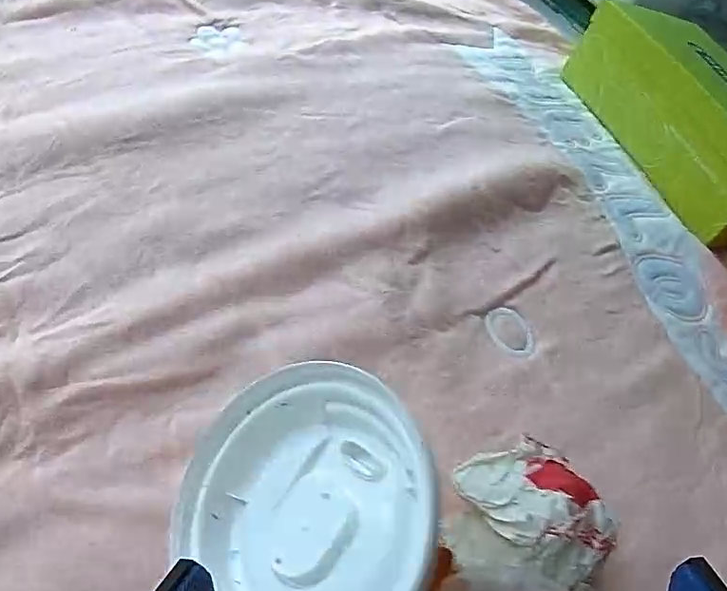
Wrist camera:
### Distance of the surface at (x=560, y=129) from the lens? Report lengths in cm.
41.7 cm.

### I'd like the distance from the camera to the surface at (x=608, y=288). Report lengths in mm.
318 mm.

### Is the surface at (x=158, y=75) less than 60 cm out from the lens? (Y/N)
Y.

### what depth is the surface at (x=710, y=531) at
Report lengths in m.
0.234 m.

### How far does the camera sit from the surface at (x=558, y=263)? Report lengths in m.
0.315 m.

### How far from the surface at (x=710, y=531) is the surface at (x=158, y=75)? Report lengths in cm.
39.4 cm.

